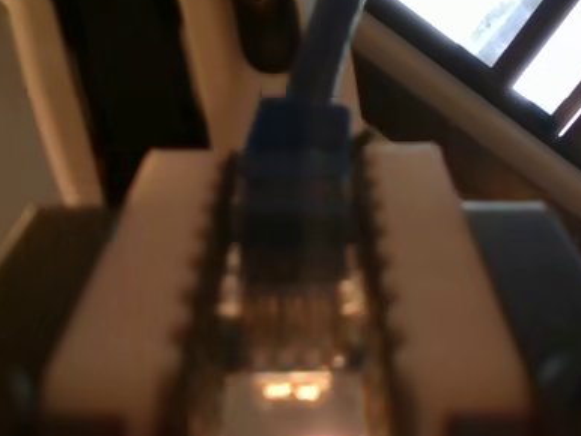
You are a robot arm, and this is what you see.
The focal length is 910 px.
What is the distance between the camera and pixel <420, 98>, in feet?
7.5 feet

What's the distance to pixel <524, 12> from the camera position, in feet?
7.3 feet

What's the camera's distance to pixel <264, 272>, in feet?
0.3 feet

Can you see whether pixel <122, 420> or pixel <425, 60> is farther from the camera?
pixel <425, 60>

